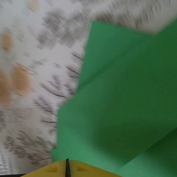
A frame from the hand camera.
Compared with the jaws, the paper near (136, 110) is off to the right.
